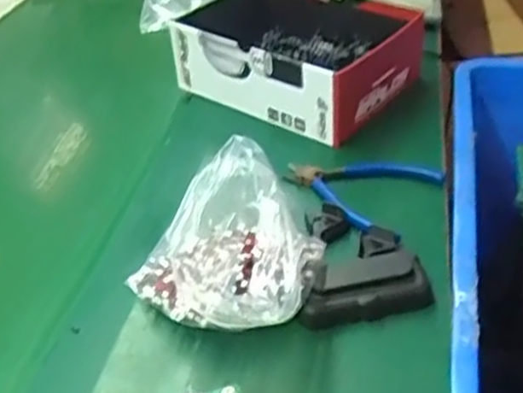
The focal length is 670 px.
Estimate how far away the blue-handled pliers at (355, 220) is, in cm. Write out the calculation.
Edge pixels: (284, 178), (443, 178)
Actual span parallel to the image plane ≈ 15.4 cm
Apparent span = 443 − 284 = 159 px
Depth = focal length × actual span ÷ apparent span = 670 × 15.4 ÷ 159 = 64.9 cm
